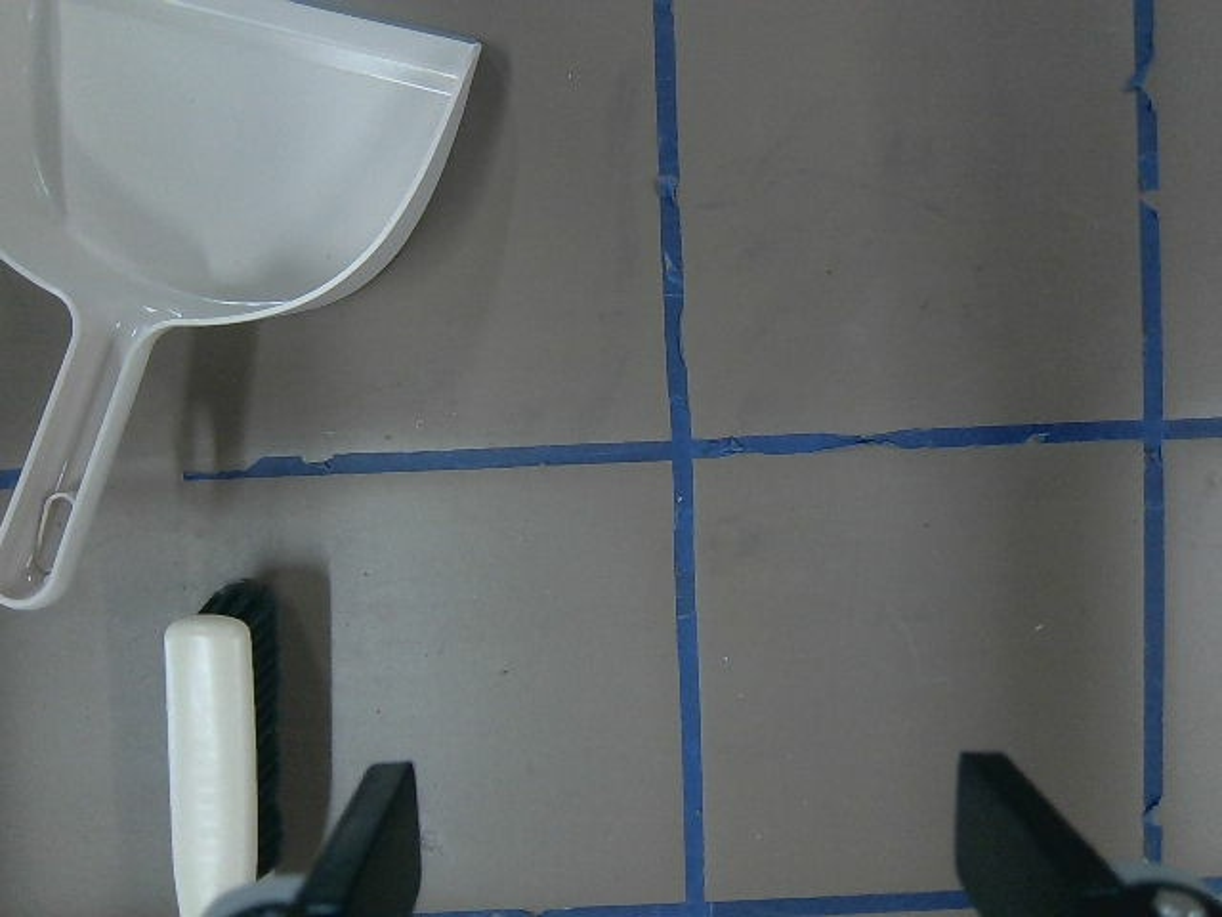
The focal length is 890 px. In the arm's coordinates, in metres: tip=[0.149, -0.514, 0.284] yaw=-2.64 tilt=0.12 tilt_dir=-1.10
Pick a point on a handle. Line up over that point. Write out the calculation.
Handle: pixel (62, 482)
Spot straight below the gripper: (639, 579)
Gap right in the picture ~ -0.241 m
Gap up in the picture ~ 0.055 m
Picture right, in the arm's axes = (cos(yaw), sin(yaw)) = (cos(-2.64), sin(-2.64)) = (-0.877, -0.481)
Picture up, in the arm's axes = (-sin(yaw), cos(yaw)) = (0.481, -0.877)
Move = gap right * picture right + gap up * picture up = -0.241 * (-0.877, -0.481) + 0.055 * (0.481, -0.877) = (0.238, 0.068) m
Target = tip + move = (0.149, -0.514) + (0.238, 0.068) = (0.387, -0.446) m
Length of the move = sqrt(0.238**2 + 0.068**2) = 0.248 m
Lined up before the move (within 0.02 m)? 0.248 >= 0.02, so no
